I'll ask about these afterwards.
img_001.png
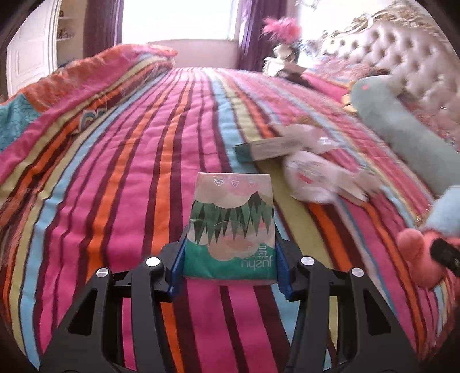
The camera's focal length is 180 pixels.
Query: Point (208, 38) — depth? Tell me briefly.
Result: About 1.804 m.
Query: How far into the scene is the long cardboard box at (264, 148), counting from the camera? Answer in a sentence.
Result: The camera is 0.207 m from the long cardboard box at (264, 148).
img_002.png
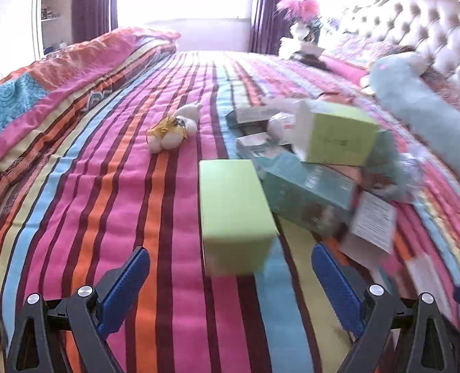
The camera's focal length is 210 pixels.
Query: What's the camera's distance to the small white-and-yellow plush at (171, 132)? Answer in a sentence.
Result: It's 0.261 m away.
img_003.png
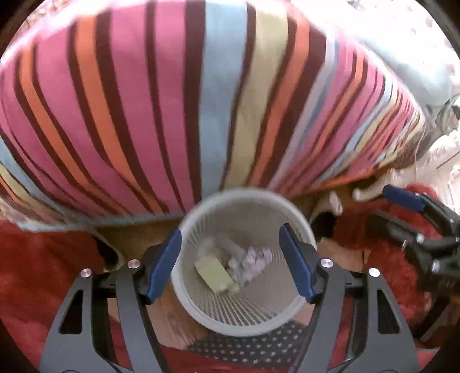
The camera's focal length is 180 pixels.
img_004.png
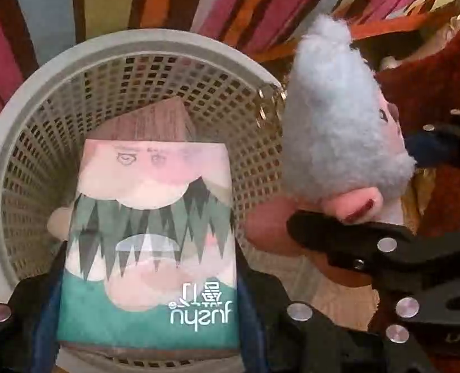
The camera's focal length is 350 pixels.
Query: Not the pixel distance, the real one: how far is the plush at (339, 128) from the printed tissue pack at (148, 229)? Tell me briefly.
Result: About 0.069 m, straight-line.
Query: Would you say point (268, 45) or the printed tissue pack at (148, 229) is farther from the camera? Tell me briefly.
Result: Probably point (268, 45).
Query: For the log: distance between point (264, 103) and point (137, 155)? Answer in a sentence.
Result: It's about 0.176 m.
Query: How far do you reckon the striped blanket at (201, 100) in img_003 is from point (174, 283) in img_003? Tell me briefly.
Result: About 0.232 m, straight-line.
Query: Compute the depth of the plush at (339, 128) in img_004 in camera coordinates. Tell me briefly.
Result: Looks like 0.110 m.
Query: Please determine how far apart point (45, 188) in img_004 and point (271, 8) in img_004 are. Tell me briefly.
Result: Straight line: 0.247 m.
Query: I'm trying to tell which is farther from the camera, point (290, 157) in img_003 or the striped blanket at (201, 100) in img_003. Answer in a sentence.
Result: That's point (290, 157) in img_003.
